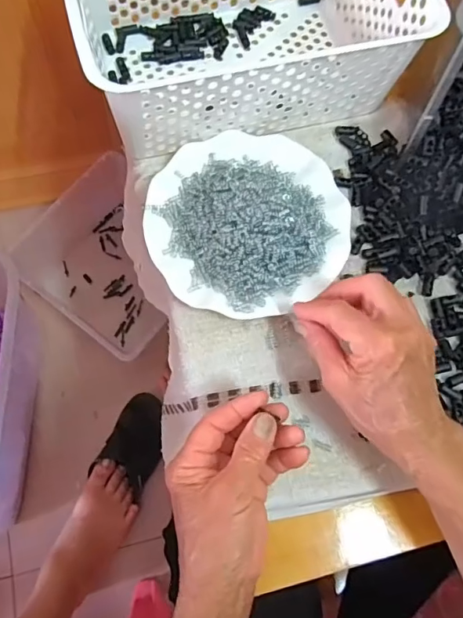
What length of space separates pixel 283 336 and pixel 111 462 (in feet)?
1.666

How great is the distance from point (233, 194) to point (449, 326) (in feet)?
0.732

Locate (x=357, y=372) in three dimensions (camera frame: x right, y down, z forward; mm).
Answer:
(87, 44, 334)

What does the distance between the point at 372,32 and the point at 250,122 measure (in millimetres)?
176

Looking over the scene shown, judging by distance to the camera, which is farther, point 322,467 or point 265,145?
point 265,145

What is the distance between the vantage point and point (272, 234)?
0.402 meters

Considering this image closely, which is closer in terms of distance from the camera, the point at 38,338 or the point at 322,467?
the point at 322,467

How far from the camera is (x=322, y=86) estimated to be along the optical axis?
42.3cm

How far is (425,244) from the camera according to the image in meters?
0.443

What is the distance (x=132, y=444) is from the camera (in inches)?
31.30

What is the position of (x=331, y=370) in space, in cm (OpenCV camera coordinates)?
(7.3, 4.5, 34.9)

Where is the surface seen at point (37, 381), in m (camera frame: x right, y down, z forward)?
(-0.353, 0.130, 0.832)

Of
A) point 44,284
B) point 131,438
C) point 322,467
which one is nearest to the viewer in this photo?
point 322,467

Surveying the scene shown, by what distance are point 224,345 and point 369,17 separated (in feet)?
1.229

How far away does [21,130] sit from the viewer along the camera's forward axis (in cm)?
74.6

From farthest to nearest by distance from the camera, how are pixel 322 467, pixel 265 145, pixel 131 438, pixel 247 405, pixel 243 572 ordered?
pixel 131 438 > pixel 265 145 > pixel 322 467 > pixel 247 405 > pixel 243 572

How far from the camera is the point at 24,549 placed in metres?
0.936

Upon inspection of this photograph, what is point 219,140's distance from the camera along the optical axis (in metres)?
0.454

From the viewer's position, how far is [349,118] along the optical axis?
1.591 ft

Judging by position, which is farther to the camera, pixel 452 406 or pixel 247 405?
pixel 452 406

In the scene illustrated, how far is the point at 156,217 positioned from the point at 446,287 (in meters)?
0.273

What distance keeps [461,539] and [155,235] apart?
0.324m

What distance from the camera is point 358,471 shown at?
0.391 meters
